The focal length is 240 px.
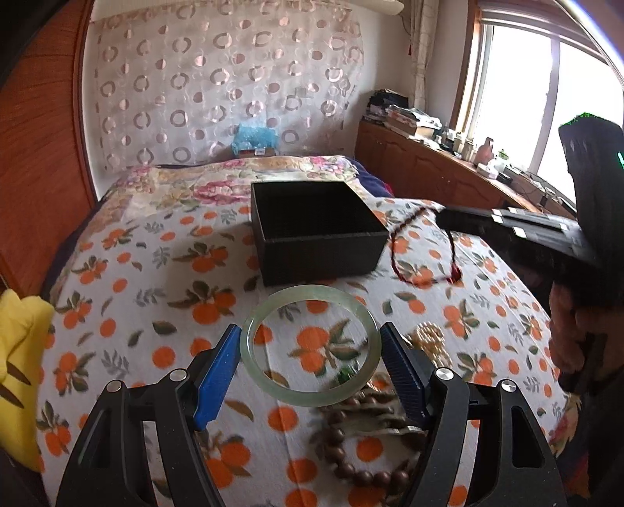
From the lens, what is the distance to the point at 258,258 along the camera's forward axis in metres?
0.256

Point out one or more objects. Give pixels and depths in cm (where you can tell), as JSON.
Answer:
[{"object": "wooden cabinet", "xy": [429, 172], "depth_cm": 140.0}, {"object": "open black box", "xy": [320, 256], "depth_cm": 22.4}, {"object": "pale green jade bangle", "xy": [269, 384]}, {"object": "brown bead bracelet", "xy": [363, 474]}, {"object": "pearl strand", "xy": [429, 337]}, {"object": "yellow cloth", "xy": [20, 351]}]

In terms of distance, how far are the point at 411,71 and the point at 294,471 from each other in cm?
247.9

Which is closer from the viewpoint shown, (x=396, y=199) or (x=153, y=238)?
(x=153, y=238)

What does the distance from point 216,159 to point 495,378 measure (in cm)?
213.8

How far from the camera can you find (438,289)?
0.867 feet

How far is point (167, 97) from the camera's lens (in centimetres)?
124.7

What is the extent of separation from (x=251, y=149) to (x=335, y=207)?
1.636 metres

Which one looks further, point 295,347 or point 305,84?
point 305,84

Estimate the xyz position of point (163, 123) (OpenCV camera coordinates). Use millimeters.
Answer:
(-1166, -1116, 1378)

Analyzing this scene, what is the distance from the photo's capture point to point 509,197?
90.2 cm

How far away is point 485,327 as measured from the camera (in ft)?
0.737

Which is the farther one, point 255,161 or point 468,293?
point 255,161

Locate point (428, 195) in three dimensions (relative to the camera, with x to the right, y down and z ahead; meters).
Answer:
(0.801, -0.478, 1.457)

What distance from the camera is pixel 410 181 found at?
159.4 centimetres

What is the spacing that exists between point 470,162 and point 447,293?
1624 mm

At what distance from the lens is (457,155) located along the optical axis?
1377mm

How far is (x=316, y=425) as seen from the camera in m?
0.143
